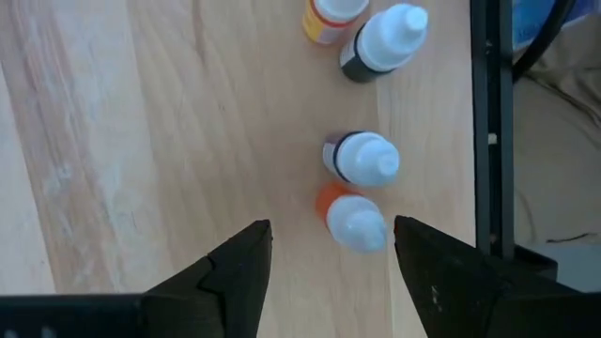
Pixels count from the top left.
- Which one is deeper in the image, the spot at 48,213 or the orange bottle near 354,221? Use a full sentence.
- Looking at the orange bottle near 354,221 and the spot at 48,213, the one further back is the spot at 48,213.
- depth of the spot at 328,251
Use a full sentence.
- The estimated depth of the spot at 328,251 from the camera is 13.4 centimeters.
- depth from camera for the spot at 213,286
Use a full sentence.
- Measured from the camera, the spot at 213,286 is 6.0 centimeters away.
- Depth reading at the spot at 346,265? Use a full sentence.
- The range from the camera to the spot at 346,265 is 13.6 centimeters.
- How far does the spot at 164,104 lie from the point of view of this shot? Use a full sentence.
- The image puts the spot at 164,104 at a depth of 11.8 centimeters.
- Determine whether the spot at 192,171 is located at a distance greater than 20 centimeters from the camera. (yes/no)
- no
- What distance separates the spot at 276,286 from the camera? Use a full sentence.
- Along the camera's viewing axis, the spot at 276,286 is 13.3 centimeters out.
